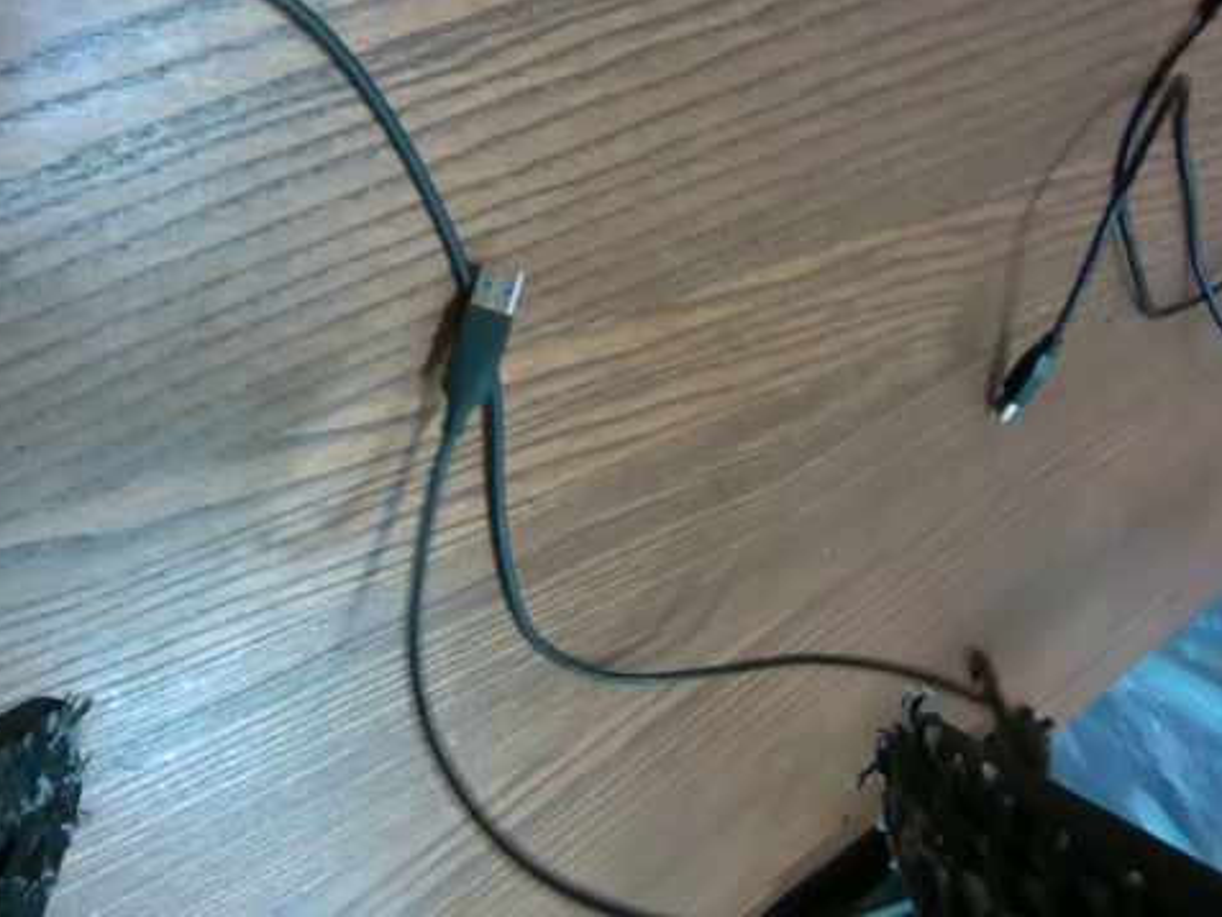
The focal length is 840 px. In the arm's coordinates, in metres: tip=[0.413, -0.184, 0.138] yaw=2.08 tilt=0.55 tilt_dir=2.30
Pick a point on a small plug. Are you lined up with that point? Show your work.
Small plug: at (1031, 375)
Going straight down, the gripper lands at: (197, 421)
Gap right in the image: about 0.372 m
Gap up in the image: about -0.027 m (measured in the arm's xy plane; from this camera angle, the point appears above the landing spot)
Image right, in the arm's axes = (cos(yaw), sin(yaw)) = (cos(2.08), sin(2.08)) = (-0.487, 0.873)
Image up, in the arm's axes = (-sin(yaw), cos(yaw)) = (-0.873, -0.487)
Move = gap right * image right + gap up * image up = 0.372 * (-0.487, 0.873) + (-0.027) * (-0.873, -0.487) = (-0.158, 0.338) m
Target = tip + move = (0.413, -0.184) + (-0.158, 0.338) = (0.255, 0.154) m
Distance to move = sqrt((-0.158)^2 + 0.338^2) = 0.373 m
Lined up (within 0.02 m)? 0.373 >= 0.02, so no
